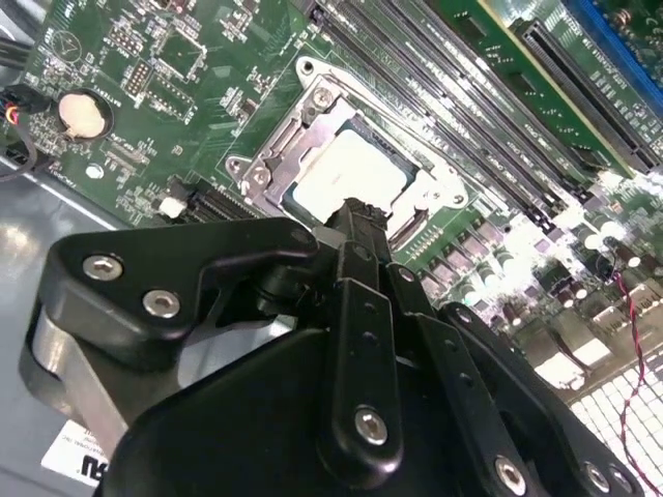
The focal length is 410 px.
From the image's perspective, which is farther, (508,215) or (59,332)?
(508,215)

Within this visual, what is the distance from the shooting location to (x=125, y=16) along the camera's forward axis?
6.57 inches

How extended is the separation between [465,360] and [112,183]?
0.611 feet

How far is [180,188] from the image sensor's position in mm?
184

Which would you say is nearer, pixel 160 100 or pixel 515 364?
pixel 515 364

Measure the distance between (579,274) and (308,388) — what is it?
0.204 meters

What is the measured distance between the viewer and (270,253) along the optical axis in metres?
0.099

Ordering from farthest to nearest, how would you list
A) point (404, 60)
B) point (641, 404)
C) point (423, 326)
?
point (641, 404), point (404, 60), point (423, 326)

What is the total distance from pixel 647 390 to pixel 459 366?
0.551 feet

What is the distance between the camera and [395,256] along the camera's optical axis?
0.716ft

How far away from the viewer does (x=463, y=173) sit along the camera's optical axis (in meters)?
0.195

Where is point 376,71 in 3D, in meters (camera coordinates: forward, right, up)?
(0.172, 0.020, 0.073)

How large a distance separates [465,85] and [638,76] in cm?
7.0

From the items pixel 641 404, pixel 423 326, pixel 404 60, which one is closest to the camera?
pixel 423 326

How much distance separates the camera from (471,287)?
0.223m

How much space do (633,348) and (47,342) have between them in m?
0.248

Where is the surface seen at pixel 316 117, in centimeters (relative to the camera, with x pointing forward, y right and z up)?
(17.9, -0.6, 5.6)

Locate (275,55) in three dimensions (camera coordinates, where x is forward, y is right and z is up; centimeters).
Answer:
(17.3, -2.3, 8.1)

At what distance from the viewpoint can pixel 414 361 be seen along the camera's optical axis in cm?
9.4

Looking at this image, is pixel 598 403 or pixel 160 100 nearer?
pixel 160 100

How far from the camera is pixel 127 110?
185 millimetres

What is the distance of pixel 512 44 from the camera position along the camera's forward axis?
0.458 feet

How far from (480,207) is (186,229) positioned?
0.156 meters
